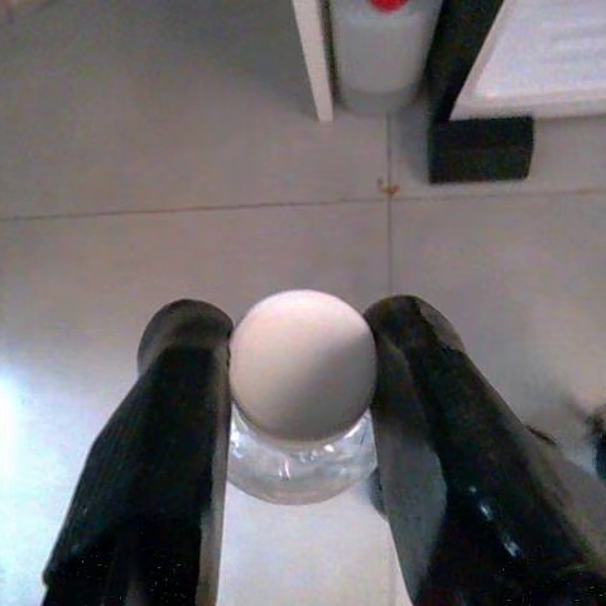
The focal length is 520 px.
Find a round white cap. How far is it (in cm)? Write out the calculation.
Pixel: (303, 364)
Opposite edges: (303, 291), (303, 441)
Size in pixels = 441 - 291 = 150 px
True size ≈ 2.6 cm
Depth = focal length × true size / size in pixels = 520 × 2.6 / 150 = 9.0 cm
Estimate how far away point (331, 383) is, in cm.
8.4
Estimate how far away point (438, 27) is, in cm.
48.8
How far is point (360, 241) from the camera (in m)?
0.644
